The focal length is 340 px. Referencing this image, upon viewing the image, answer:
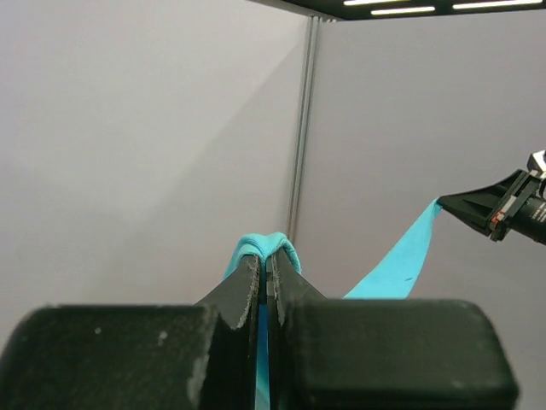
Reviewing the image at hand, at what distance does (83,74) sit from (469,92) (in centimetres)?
83.0

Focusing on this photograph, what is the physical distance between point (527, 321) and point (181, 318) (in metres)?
0.974

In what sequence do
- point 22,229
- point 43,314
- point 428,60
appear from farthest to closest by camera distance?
point 428,60, point 22,229, point 43,314

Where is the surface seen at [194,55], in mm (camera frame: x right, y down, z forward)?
(-185, -351, 771)

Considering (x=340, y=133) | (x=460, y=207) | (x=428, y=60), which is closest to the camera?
(x=460, y=207)

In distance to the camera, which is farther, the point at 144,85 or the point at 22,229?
the point at 144,85

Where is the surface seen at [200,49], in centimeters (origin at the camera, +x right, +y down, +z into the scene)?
(-17.1, -36.7, 77.9)

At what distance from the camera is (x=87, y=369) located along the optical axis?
0.098 ft

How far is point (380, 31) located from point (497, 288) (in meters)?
0.718

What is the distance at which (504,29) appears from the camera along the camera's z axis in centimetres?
71.9

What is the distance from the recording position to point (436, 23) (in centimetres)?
80.5

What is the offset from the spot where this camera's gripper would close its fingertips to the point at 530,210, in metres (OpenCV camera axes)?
(0.354, -0.013, 0.303)

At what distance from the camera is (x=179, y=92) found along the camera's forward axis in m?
0.777

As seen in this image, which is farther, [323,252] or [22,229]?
[323,252]

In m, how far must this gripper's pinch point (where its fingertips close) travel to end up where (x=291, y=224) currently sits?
1.095

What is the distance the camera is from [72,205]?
0.691m

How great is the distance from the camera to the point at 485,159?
77.1 cm

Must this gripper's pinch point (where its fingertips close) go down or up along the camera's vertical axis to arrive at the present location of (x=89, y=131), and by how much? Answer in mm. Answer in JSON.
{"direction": "up", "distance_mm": 170}

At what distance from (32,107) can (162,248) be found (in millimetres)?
434

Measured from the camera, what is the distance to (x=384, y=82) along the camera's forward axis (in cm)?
90.9

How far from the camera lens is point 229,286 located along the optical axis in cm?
9.4

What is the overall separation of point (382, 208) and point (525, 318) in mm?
421

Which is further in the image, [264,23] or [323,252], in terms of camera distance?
[323,252]

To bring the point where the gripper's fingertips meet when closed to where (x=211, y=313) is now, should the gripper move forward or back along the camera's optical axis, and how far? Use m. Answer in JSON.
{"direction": "back", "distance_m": 0.114}

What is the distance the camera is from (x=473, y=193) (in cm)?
50.7

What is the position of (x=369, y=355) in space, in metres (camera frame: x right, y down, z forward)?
(0.009, 0.014, 0.031)

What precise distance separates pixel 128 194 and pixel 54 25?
349 millimetres
